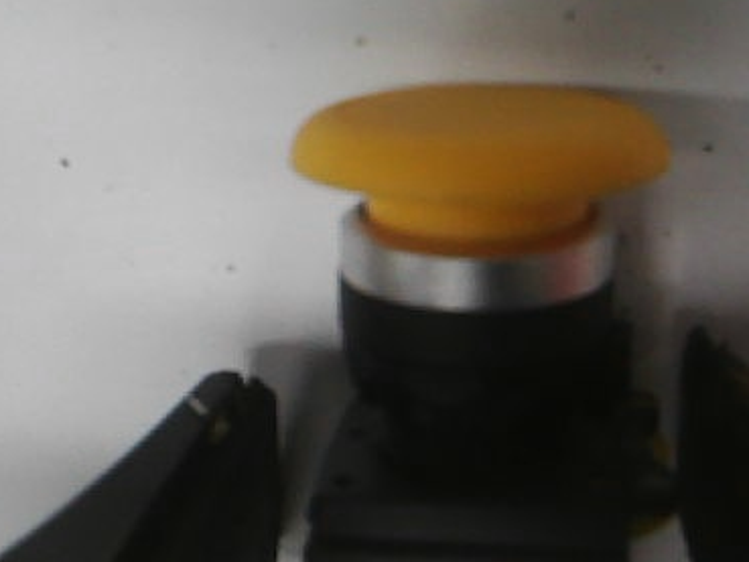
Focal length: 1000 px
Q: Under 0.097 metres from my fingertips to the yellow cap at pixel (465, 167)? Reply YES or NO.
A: YES
